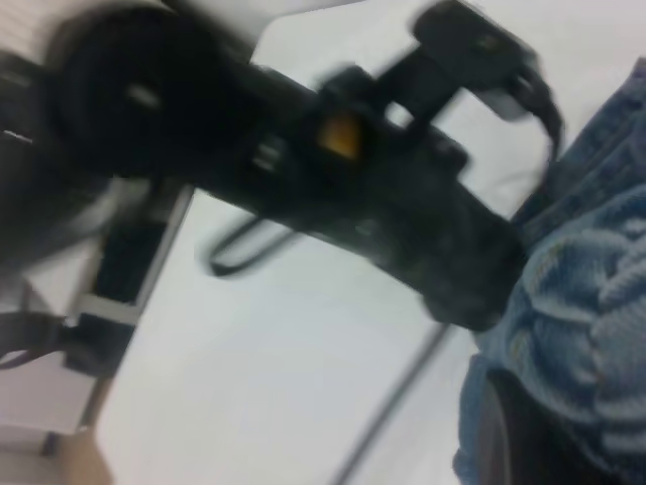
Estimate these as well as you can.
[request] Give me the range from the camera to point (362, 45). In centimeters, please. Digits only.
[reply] 62.4
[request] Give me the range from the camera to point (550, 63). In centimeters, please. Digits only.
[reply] 42.7
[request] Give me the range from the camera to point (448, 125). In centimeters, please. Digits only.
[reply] 48.8
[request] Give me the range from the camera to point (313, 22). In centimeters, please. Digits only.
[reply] 72.6
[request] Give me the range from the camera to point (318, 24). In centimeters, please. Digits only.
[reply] 71.5
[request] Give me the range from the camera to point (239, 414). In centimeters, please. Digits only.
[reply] 57.8
